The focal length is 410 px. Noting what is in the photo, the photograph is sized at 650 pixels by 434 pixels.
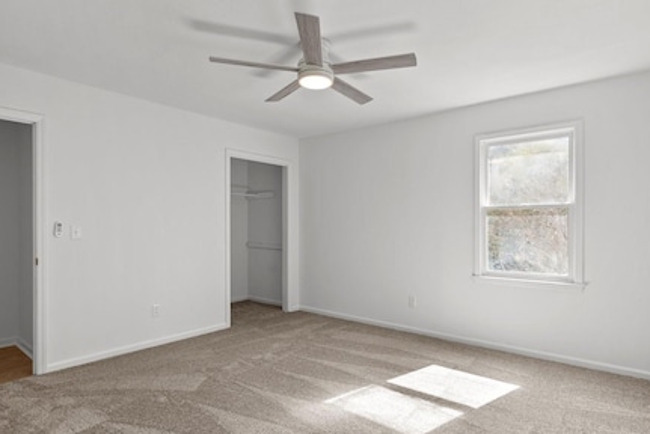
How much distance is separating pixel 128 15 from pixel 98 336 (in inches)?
110

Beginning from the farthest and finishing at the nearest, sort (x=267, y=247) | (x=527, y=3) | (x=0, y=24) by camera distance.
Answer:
(x=267, y=247), (x=0, y=24), (x=527, y=3)

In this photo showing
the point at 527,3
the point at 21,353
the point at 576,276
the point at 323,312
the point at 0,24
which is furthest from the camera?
the point at 323,312

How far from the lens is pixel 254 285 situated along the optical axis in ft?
22.7

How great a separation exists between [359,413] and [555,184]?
8.81 feet

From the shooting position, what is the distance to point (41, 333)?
353 centimetres

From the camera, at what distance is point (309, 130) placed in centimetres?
538

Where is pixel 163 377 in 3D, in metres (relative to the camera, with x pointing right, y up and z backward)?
(-1.28, -1.29, -3.36)

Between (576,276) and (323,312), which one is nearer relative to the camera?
(576,276)

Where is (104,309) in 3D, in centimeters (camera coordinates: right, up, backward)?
(-203, -87, -395)

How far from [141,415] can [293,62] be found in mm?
2637

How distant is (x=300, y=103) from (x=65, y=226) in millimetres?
2394

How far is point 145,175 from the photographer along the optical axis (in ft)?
14.0

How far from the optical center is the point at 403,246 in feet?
15.7

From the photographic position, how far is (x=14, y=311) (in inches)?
180

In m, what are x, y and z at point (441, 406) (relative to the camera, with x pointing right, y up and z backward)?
(0.80, -1.30, -2.77)

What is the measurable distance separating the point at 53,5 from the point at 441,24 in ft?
7.41

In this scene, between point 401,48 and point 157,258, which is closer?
point 401,48

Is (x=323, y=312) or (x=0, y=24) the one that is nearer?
(x=0, y=24)

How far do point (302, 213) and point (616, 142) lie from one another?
381cm

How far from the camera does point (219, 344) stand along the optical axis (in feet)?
14.1

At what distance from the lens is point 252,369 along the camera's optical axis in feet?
11.5

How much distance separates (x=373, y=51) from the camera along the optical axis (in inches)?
116
